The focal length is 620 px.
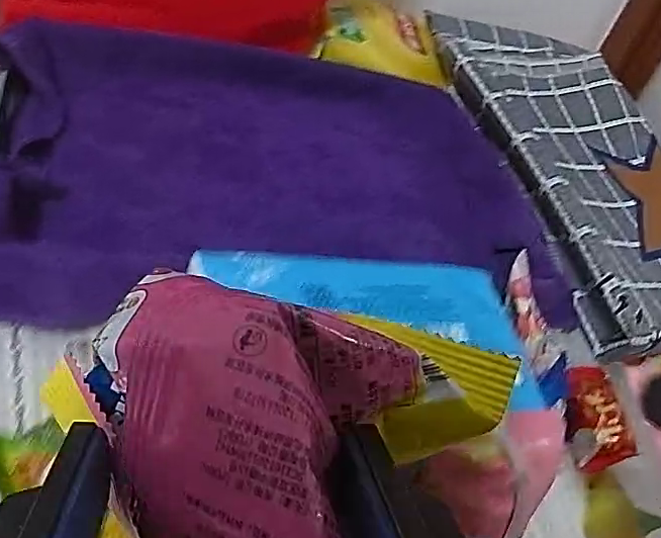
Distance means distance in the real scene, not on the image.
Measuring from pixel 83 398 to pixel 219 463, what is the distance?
0.040 meters

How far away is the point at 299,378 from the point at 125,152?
0.932 ft

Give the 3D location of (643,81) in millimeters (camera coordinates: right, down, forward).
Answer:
(415, -239, 710)

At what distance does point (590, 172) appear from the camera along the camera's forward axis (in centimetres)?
53.4

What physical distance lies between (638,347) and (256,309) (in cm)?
35.9

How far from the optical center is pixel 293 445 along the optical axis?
97 mm

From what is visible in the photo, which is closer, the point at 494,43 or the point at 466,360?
the point at 466,360

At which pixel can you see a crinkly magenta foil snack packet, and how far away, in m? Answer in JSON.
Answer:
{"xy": [245, 469], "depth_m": 0.096}

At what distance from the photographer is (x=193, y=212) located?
338 millimetres

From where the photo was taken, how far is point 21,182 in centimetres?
27.6

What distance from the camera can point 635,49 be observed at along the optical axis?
0.689 metres

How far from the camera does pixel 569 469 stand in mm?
330

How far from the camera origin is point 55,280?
243 mm

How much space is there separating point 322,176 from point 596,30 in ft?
1.712

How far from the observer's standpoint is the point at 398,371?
120 mm

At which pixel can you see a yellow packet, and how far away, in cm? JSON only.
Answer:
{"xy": [447, 388], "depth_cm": 12.6}

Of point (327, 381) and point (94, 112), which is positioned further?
point (94, 112)

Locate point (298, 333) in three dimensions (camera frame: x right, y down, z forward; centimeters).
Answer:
(-0.6, 1.2, 11.3)

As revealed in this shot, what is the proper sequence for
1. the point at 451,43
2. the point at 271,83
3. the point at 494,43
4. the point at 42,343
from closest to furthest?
the point at 42,343, the point at 271,83, the point at 451,43, the point at 494,43
